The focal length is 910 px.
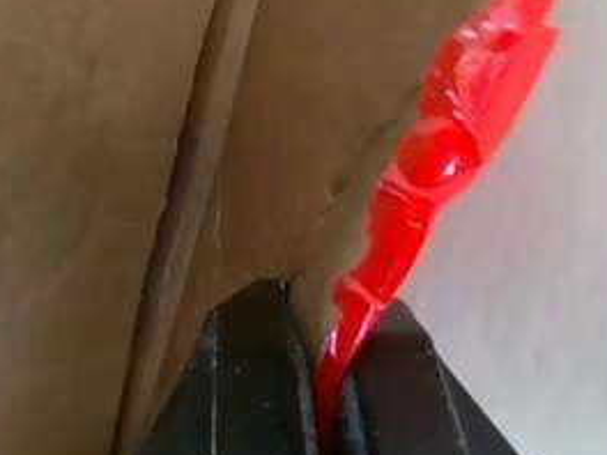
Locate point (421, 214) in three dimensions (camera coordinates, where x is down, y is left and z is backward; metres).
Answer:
(-0.001, -0.009, -0.071)

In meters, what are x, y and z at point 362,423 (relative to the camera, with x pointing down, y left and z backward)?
(0.015, -0.004, -0.068)

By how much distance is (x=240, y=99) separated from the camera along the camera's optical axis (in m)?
0.104

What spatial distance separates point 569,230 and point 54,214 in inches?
2.43

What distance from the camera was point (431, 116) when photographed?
6.8 centimetres

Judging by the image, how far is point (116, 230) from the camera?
0.103 metres

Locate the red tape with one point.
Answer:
(442,171)

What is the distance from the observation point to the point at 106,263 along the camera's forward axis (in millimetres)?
104

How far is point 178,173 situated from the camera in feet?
0.348

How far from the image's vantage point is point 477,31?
6.7 centimetres

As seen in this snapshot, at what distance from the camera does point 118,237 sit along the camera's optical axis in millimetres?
104

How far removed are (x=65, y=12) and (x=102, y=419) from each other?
0.052 meters

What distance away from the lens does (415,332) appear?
0.073 meters
